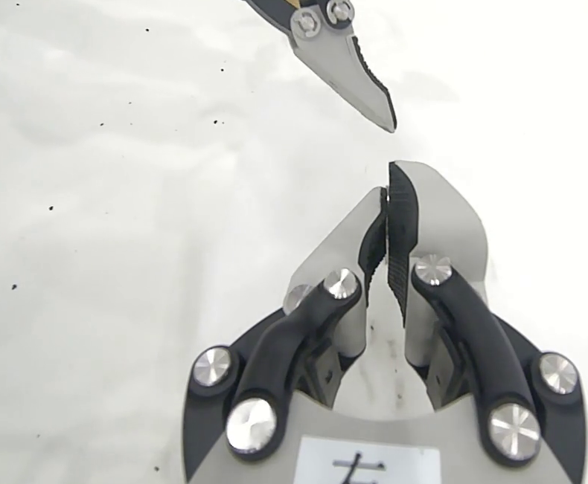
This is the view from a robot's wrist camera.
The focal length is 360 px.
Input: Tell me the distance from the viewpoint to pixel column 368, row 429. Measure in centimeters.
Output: About 6.3 centimeters
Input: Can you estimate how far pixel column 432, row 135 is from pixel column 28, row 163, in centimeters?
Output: About 23.5 centimeters
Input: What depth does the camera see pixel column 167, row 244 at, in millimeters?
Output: About 191 millimeters
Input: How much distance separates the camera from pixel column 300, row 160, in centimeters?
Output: About 20.3 centimeters
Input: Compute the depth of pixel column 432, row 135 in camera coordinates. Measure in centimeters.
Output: About 20.1 centimeters
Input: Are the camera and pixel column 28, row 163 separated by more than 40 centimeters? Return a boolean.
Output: False
